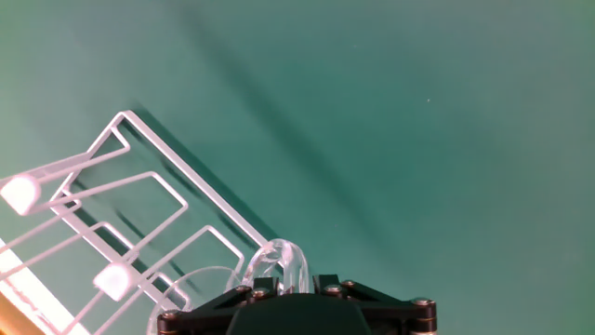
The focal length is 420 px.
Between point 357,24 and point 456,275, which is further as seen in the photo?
point 456,275

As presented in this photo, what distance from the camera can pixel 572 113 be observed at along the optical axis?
0.344 metres

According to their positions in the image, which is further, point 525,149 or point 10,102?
point 10,102

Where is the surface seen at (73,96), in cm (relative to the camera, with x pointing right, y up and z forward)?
(-21.9, 7.4, 40.6)

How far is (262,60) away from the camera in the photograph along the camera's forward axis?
37.0 cm

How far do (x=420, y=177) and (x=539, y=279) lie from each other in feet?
0.477

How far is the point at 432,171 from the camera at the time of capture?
14.71 inches

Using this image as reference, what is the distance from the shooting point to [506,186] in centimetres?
36.8

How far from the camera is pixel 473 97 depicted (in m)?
0.352

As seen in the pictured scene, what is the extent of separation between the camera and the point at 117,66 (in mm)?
392

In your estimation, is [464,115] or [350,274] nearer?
[464,115]

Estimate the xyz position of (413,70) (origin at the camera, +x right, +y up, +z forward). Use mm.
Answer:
(94, 87, 354)

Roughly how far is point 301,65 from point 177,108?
0.124 m

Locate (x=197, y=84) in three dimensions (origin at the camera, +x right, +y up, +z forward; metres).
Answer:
(-0.095, 0.082, 0.385)

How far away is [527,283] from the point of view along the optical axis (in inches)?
15.27

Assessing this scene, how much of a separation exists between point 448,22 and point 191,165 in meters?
0.261

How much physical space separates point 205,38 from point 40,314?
0.368 m

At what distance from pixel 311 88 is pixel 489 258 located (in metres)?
0.224

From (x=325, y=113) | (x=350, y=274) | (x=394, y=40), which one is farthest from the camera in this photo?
(x=350, y=274)

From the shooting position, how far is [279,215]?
0.407m

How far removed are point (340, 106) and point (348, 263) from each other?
0.152 meters

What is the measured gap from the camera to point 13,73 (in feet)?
1.342

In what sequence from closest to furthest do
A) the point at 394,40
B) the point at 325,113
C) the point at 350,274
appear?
1. the point at 394,40
2. the point at 325,113
3. the point at 350,274
